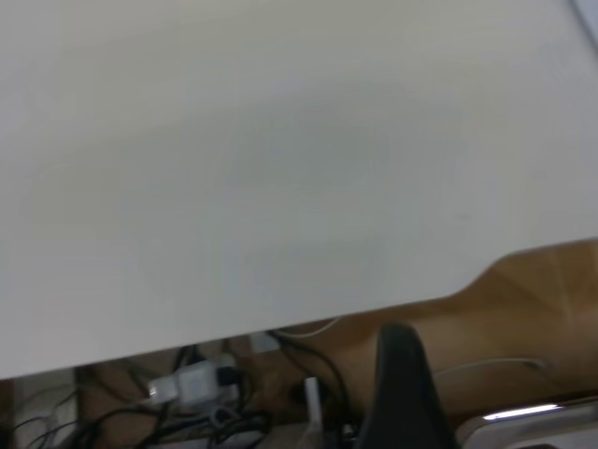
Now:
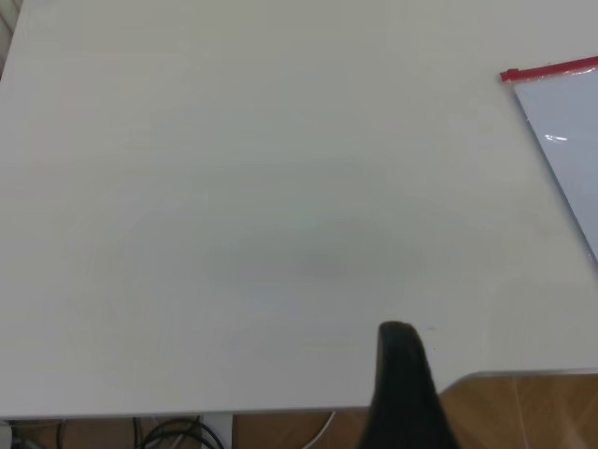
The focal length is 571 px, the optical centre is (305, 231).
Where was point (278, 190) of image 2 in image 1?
[276, 90]
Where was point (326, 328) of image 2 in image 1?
[351, 232]
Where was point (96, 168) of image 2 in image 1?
[78, 100]
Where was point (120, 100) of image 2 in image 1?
[83, 15]
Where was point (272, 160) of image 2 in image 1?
[263, 56]
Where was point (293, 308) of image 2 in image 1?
[314, 217]
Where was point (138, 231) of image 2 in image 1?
[139, 162]
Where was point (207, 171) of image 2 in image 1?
[196, 82]
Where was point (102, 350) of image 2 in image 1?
[133, 290]
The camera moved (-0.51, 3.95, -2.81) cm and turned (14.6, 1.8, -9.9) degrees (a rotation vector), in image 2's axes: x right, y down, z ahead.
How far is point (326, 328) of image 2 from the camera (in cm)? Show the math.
In image 1: (351, 232)
Lens distortion: small
Corrected for the turn = (351, 232) rotated by (-14.6, -1.8, 9.9) degrees = (321, 387)
Disparity in y = 387 - 328 = 59 px
Pixels from centre = 387 - 231 = 156 px
Depth = (focal length * move down - pixels from centre * move ahead) / disparity = (571 * 3.95 - 156 * (-2.81)) / 59 = (2255.45 - (-438.36)) / 59 = 2693.81 / 59 = 45.7 cm
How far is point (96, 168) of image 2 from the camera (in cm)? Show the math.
In image 1: (78, 100)
Lens distortion: small
Corrected for the turn = (78, 100) rotated by (-14.6, -1.8, 9.9) degrees = (78, 209)
Disparity in y = 209 - 168 = 41 px
Pixels from centre = 209 - 231 = -22 px
Depth = (focal length * move down - pixels from centre * move ahead) / disparity = (571 * 3.95 - (-22) * (-2.81)) / 41 = (2255.45 - 61.82) / 41 = 2193.63 / 41 = 53.5 cm
